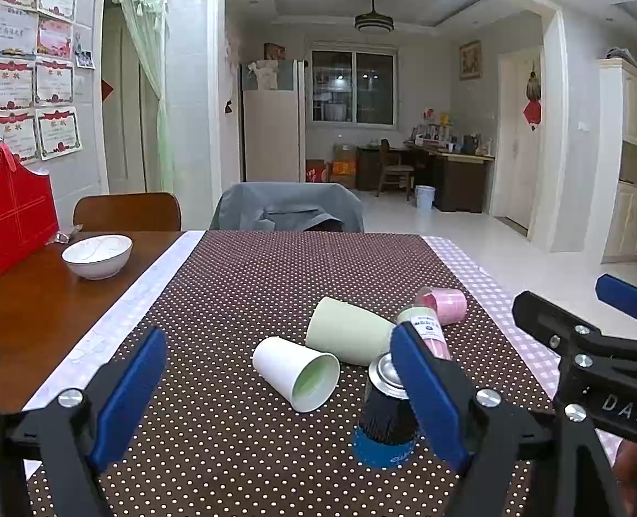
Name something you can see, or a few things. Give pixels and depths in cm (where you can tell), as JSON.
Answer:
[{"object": "pale green cup", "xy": [349, 331], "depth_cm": 41.2}, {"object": "white paper cup", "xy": [295, 372], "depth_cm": 34.3}, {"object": "small pink cup", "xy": [444, 303], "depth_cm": 49.4}, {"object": "dotted brown tablecloth", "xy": [219, 449], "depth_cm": 29.6}, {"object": "white bowl", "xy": [97, 256]}, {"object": "grey-draped chair", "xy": [288, 207], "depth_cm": 112.9}]

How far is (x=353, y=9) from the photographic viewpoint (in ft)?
12.24

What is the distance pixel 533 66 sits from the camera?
2.83m

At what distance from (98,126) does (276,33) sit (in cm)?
376.3

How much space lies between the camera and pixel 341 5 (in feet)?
11.86

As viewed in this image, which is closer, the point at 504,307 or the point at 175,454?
the point at 175,454

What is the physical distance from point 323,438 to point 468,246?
2910 mm

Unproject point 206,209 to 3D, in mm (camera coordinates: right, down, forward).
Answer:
(-884, -385, 2576)

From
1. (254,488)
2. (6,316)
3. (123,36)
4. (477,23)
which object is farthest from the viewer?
(477,23)

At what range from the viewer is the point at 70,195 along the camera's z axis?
1.17m

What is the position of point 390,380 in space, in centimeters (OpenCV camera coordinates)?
(6.0, 9.9, 26.1)

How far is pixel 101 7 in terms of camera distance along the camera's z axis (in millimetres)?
1074

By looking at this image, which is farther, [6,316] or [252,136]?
[252,136]

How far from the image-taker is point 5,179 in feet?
1.86

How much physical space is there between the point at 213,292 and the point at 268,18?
185.68 inches

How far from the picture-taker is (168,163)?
7.621 ft

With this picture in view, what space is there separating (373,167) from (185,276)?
4262 mm

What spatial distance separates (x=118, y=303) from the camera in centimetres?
53.7
